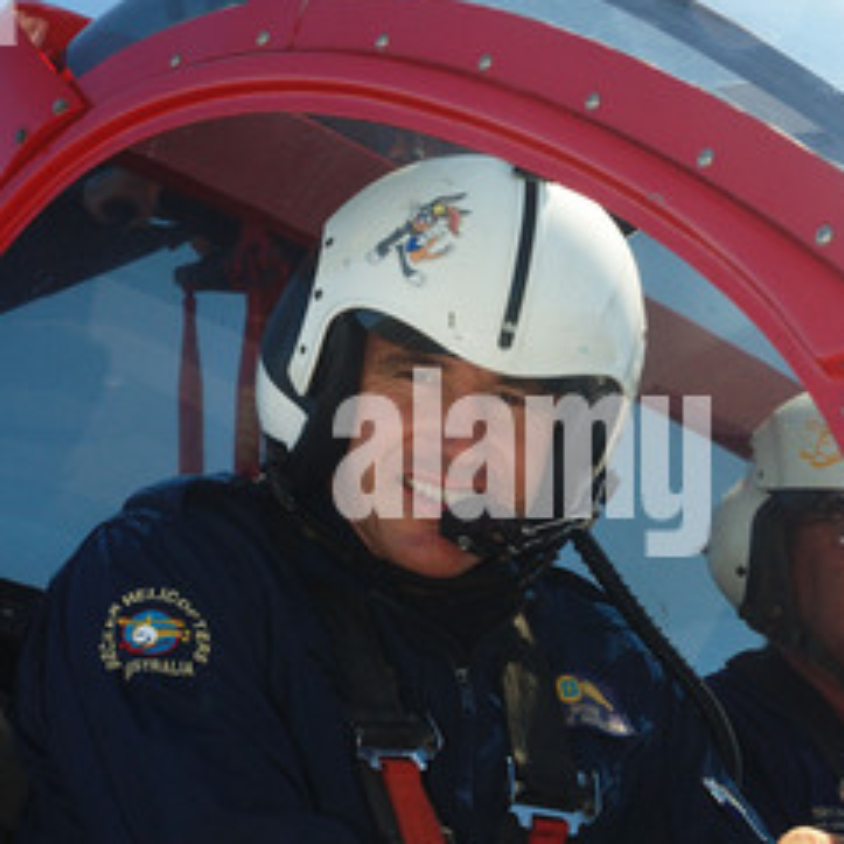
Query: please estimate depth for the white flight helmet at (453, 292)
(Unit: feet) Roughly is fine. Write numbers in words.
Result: Six feet
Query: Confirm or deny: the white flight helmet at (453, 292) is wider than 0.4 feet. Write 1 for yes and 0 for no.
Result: 1
